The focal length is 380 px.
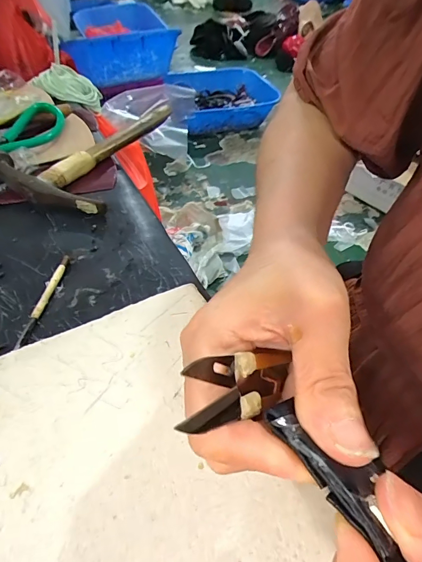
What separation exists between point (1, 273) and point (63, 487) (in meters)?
0.201

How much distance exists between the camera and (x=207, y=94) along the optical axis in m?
2.310

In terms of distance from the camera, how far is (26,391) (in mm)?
224

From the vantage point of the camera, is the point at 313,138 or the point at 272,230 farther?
the point at 313,138

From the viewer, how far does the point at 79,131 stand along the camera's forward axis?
46.7 cm

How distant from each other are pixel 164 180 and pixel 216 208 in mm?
307

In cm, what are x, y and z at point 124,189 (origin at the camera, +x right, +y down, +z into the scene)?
(-9.5, -10.0, 41.2)

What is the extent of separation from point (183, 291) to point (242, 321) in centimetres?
13.4

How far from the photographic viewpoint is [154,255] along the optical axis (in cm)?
33.1

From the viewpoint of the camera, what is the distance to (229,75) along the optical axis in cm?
255.9

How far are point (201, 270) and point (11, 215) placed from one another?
710 millimetres

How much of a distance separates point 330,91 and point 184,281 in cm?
17.9

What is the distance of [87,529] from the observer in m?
0.179

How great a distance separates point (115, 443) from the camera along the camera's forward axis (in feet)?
0.670

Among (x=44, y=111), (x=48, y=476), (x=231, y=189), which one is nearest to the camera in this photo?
(x=48, y=476)

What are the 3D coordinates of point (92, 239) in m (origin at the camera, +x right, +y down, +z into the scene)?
(-0.111, -0.039, 0.352)

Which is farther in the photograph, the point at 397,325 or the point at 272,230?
the point at 397,325

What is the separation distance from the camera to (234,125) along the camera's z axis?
7.049ft

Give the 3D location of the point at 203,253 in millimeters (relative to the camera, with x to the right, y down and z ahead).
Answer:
(-21, -82, 1117)

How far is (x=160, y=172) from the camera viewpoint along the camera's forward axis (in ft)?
5.639

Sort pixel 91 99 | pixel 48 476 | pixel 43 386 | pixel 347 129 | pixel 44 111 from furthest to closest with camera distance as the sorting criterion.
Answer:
pixel 91 99 > pixel 44 111 > pixel 347 129 > pixel 43 386 > pixel 48 476

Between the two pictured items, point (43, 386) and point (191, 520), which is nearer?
point (191, 520)

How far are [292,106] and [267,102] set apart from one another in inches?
81.77
